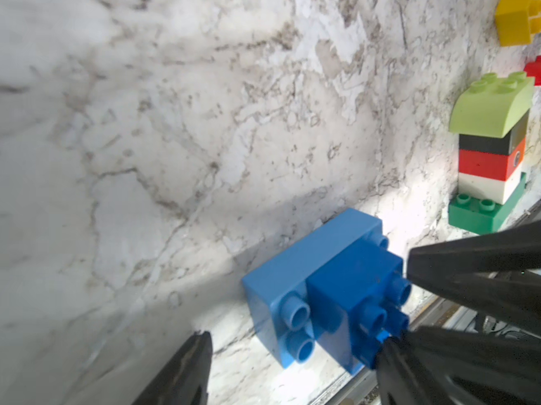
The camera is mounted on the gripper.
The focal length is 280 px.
- What depth would a depth sensor at the camera report for the blue brick near x=285, y=314 in inches? Round it. Tell me briefly.
- The camera is 4 in from the blue brick near x=285, y=314.
- gripper cam: up or down to line up with the blue brick near x=285, y=314? Tell me briefly.
- Should be up.
